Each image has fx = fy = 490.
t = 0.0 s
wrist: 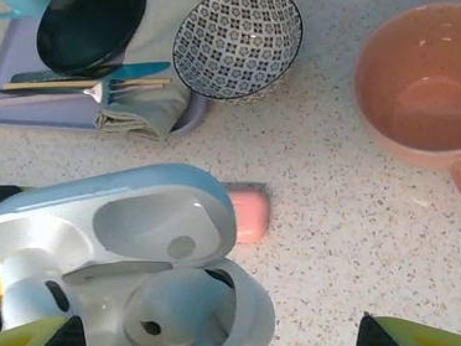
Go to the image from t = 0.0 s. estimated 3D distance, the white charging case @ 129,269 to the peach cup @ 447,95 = 35.6 cm
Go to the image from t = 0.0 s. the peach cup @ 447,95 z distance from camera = 39.4 cm
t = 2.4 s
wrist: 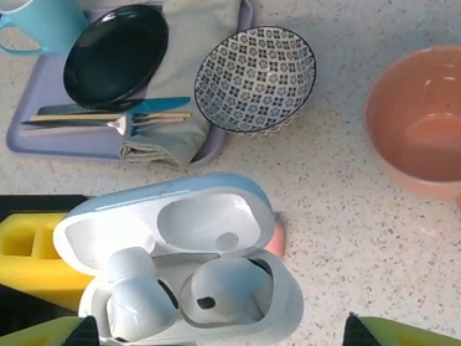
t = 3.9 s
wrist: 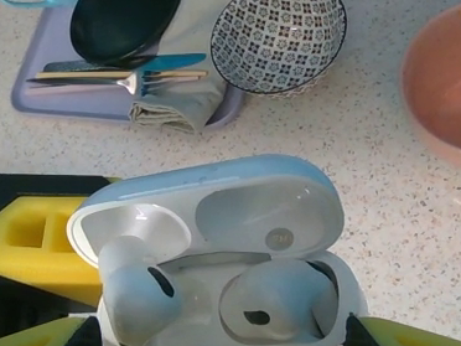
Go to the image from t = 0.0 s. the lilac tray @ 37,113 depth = 55.0 cm
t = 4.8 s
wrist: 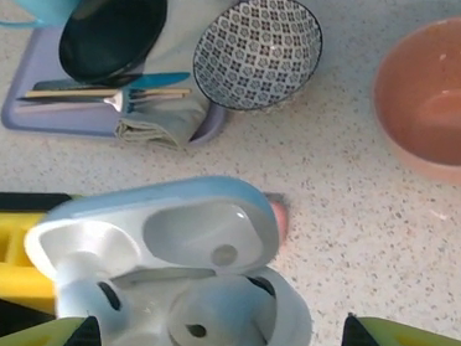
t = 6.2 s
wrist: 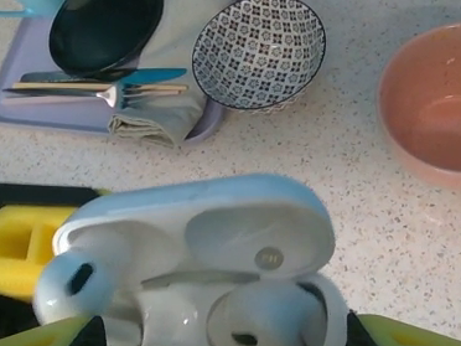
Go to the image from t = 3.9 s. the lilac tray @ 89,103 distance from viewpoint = 53.8 cm
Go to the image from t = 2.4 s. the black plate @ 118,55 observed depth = 58.9 cm
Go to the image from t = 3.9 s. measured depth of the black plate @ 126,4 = 54.7 cm
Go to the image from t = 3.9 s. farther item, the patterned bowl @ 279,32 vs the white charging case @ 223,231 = The patterned bowl
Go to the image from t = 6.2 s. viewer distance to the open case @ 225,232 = 9.8 cm
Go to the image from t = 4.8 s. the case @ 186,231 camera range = 11.0 cm
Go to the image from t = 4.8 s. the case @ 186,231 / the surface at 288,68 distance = 37.8 cm
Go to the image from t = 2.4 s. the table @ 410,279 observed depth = 39.3 cm
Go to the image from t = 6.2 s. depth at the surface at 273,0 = 43.4 cm
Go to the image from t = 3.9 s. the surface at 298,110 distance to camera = 44.6 cm
